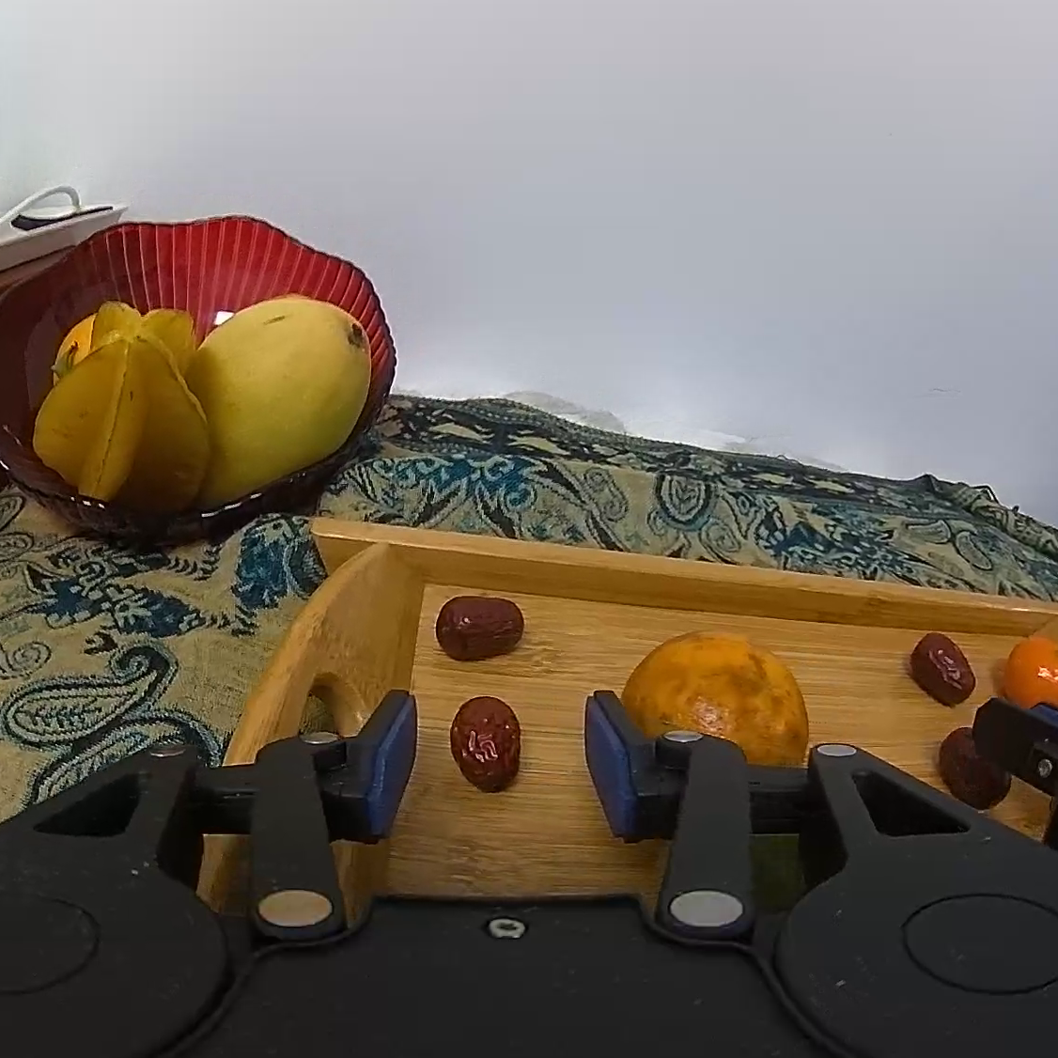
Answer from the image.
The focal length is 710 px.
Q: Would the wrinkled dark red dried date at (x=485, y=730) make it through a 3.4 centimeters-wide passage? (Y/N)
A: Y
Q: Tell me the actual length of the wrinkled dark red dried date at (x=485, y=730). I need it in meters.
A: 0.026 meters
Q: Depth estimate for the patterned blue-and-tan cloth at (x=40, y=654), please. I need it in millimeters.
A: 214 millimeters
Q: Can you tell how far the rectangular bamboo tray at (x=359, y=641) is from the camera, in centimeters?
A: 20.2 centimeters
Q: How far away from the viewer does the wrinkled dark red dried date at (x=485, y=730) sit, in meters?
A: 0.184 meters
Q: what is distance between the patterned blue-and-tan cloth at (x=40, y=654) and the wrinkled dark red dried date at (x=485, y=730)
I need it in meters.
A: 0.167 meters
